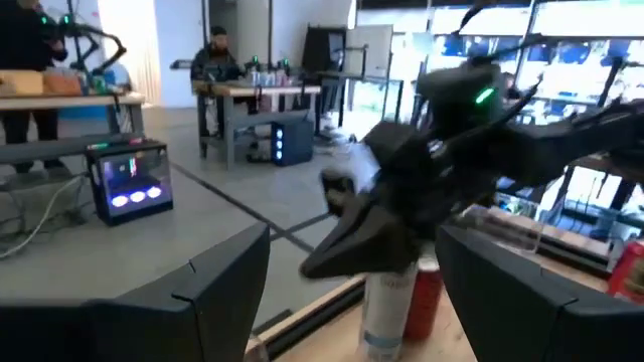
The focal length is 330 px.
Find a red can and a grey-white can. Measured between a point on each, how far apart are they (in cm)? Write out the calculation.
Red can: at (428, 288), depth ~ 42.4 cm
Grey-white can: at (387, 286), depth ~ 37.2 cm
Offset across the image ~ 6.6 cm
Depth offset = 42.4 - 37.2 = 5.2 cm
Straight-line distance = sqrt(offset across the image**2 + depth offset**2) = sqrt(6.6**2 + 5.2**2) = 8.4 cm
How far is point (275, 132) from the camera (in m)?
3.542
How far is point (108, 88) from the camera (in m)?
2.285
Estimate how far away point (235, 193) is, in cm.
286.3
